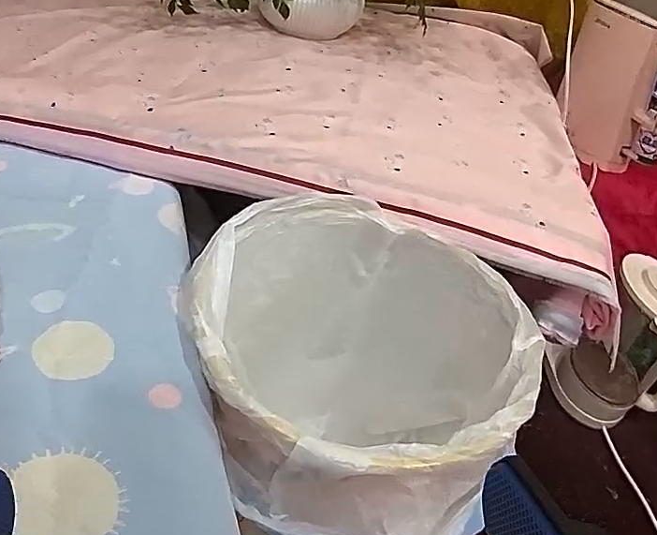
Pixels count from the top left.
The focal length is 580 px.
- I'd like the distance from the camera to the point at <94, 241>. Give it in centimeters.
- Roughly 41.8 cm from the viewpoint.
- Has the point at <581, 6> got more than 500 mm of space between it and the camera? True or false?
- True
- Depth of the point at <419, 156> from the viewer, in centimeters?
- About 55.6 cm from the camera.
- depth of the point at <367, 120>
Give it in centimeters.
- Maybe 60.6 cm.
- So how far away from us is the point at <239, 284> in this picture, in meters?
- Roughly 0.444 m from the viewpoint.
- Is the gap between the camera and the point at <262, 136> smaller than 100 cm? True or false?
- True
